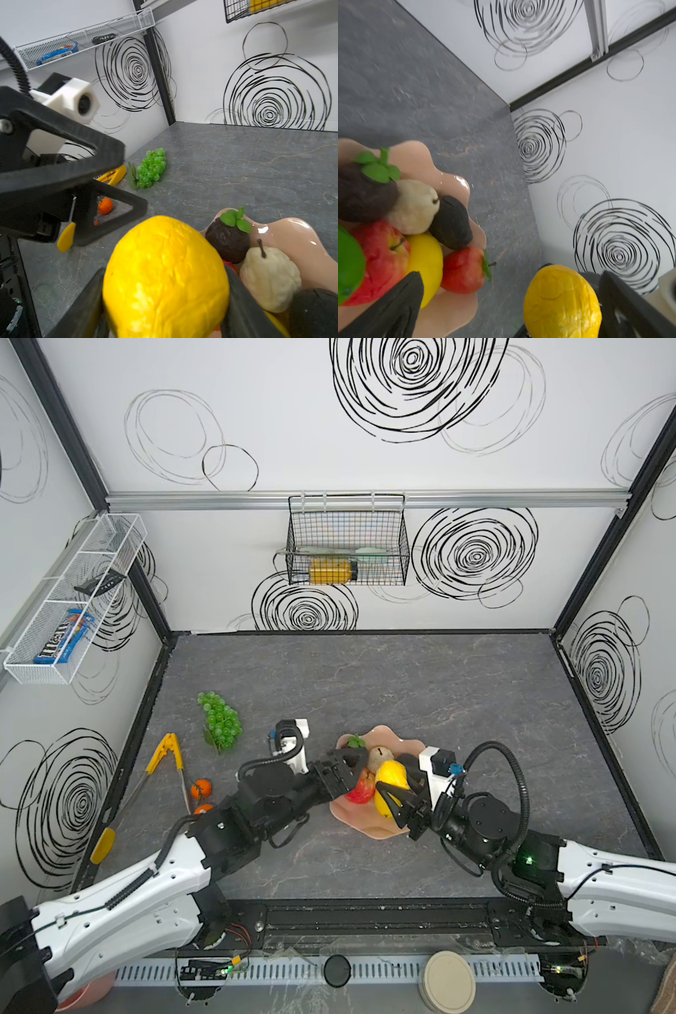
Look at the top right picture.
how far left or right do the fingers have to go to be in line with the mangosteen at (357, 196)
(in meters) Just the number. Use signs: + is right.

-0.137

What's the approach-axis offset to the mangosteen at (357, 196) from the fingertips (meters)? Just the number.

0.083

